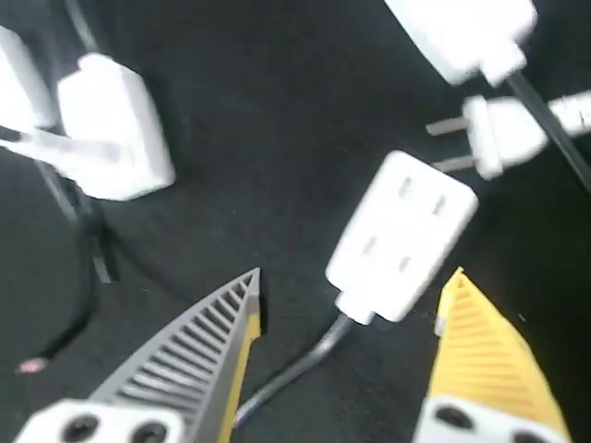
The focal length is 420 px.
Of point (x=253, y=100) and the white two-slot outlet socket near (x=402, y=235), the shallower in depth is the white two-slot outlet socket near (x=402, y=235).
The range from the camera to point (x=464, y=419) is 7.2 cm.
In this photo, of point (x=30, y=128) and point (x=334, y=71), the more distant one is point (x=30, y=128).
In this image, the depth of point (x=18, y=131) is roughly 12.6 cm.
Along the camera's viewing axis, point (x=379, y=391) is 15.6 cm out.
